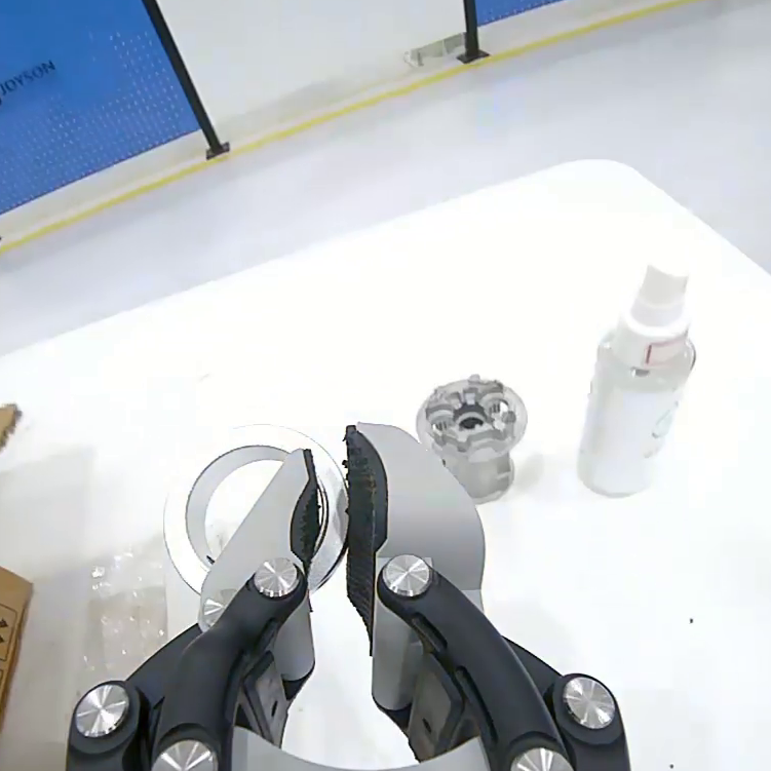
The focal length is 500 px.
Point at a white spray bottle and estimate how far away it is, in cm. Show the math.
Location: (638, 387)
Opposite edges: (595, 363), (681, 395)
Size in pixels = sqrt((681 - 595)^2 + (395 - 363)^2) = 92 px
Real size: about 3.9 cm
Depth = focal length * real size / size in pixels = 500 * 3.9 / 92 = 21.2 cm
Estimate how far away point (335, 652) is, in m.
0.259
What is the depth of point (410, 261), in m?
0.450
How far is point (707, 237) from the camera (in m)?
0.379
